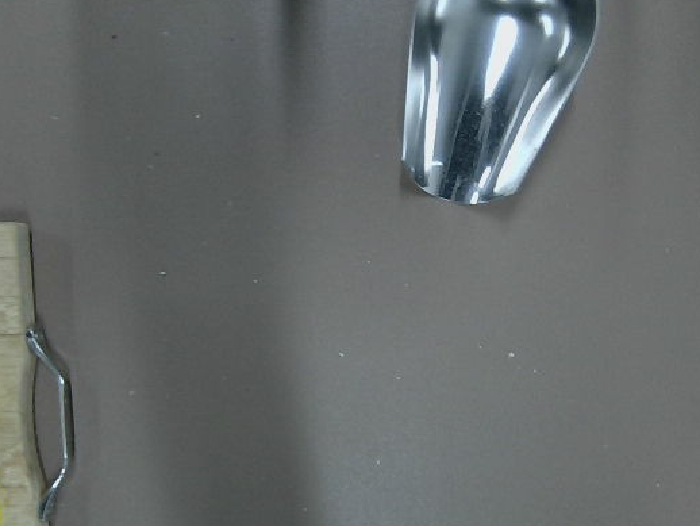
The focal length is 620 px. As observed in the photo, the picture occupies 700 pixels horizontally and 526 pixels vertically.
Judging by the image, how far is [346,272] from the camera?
37.9 cm

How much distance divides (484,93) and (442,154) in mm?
40

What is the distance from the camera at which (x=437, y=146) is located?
357 millimetres

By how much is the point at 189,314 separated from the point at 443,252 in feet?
0.520

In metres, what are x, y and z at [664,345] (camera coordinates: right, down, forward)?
(0.191, 0.050, 0.376)

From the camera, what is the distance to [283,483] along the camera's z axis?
383 millimetres

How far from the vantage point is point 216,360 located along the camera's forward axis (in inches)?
15.02

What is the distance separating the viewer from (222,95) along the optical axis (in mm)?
377

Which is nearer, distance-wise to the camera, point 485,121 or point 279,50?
point 485,121

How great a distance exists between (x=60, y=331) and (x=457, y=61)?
28.4 cm

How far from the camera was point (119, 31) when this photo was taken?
376 millimetres

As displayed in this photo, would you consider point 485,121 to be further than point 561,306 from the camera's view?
No

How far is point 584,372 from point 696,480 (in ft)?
0.319

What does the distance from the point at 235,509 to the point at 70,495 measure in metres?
0.102

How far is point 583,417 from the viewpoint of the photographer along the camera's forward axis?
0.378 metres

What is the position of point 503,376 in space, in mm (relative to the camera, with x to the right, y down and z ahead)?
(94, 69, 379)

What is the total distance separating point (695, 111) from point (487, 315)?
0.174 m

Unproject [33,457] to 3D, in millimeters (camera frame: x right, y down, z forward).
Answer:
(-189, 116, 376)

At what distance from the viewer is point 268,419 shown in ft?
1.254

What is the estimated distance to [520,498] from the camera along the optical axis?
381mm

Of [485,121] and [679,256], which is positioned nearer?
[485,121]
